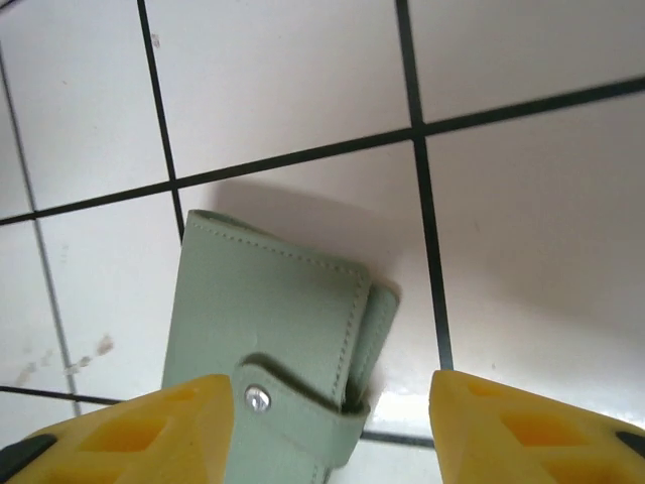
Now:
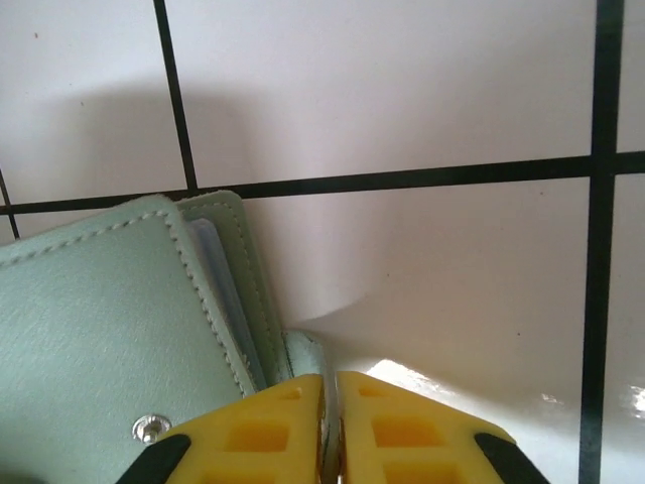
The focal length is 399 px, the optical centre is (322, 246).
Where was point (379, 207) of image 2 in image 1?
[294, 176]
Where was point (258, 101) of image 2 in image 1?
[215, 113]
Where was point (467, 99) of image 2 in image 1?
[339, 99]
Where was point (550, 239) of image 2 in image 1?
[397, 183]
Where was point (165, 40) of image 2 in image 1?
[154, 79]
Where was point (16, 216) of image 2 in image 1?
[40, 219]
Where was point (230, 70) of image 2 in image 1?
[196, 94]
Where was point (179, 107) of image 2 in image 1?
[163, 122]
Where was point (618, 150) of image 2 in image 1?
[424, 121]
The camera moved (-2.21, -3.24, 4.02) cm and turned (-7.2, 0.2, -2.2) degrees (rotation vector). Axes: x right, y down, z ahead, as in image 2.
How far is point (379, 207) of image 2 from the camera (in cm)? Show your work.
Match in image 1: (294, 176)
Lens distortion: small
Without the rotation = (294, 176) rotated by (7.2, -0.2, 2.2) degrees = (295, 122)
Shift in y = 122 − 207 = -85 px
Pixels from centre = 122 − 246 = -124 px
Depth = (focal length × move down − pixels from centre × move ahead) / shift = (399 × (-3.24) − (-124) × 4.02) / (-85) = (-1292.76 − (-498.48)) / (-85) = -794.28 / (-85) = 9.3 cm
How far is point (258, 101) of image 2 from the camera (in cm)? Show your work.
Match in image 1: (215, 113)
Lens distortion: small
Without the rotation = (215, 113) rotated by (7.2, -0.2, 2.2) degrees = (214, 50)
Shift in y = 50 − 101 = -51 px
Pixels from centre = 50 − 246 = -196 px
Depth = (focal length × move down − pixels from centre × move ahead) / shift = (399 × (-3.24) − (-196) × 4.02) / (-51) = (-1292.76 − (-787.92)) / (-51) = -504.84 / (-51) = 9.9 cm
